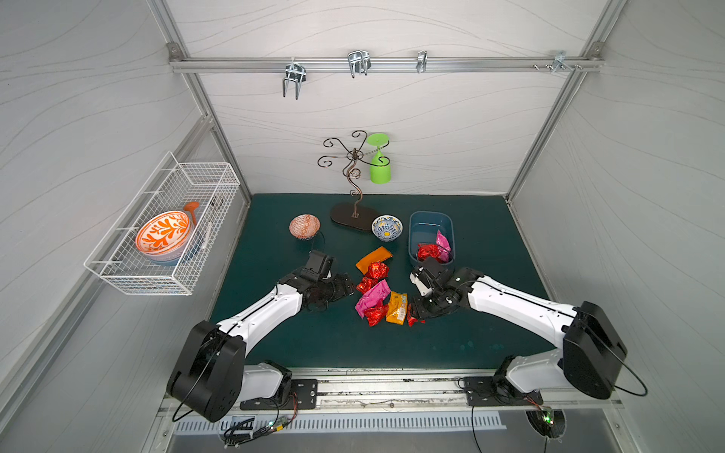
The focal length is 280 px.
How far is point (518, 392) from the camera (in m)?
0.635
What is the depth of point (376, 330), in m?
0.868
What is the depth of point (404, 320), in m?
0.867
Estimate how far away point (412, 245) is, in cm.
105.4
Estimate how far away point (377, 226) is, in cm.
110.1
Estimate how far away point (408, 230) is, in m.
1.043
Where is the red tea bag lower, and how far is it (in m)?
(376, 314), 0.865 m
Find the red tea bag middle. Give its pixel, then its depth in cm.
(366, 282), 93.8 cm
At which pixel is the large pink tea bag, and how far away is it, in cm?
(379, 292), 90.7 cm
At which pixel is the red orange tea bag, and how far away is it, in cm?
(377, 269), 96.8 cm
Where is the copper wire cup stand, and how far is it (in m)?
(355, 217), 1.148 m
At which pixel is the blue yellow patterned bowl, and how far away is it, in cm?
(386, 227), 112.1 cm
